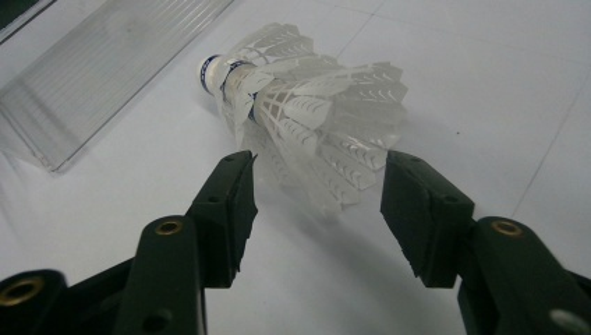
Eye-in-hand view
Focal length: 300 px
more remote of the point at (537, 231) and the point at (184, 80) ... The point at (184, 80)
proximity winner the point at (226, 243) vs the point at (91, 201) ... The point at (226, 243)
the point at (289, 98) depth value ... 11 cm
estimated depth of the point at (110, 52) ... 26 cm
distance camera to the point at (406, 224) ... 9 cm
